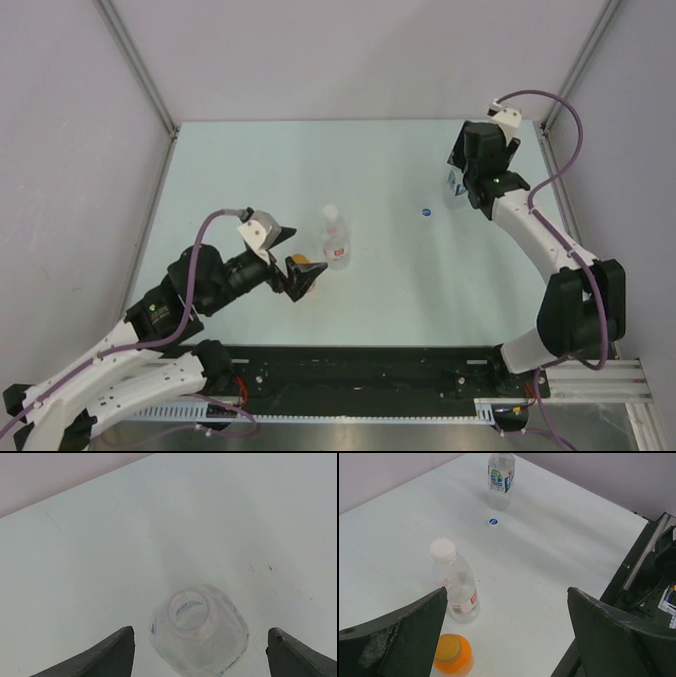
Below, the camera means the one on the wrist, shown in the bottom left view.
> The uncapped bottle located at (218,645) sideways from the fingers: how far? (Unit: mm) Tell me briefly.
Something like 20 millimeters to the right.
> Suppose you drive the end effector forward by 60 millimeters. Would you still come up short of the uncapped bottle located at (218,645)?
yes
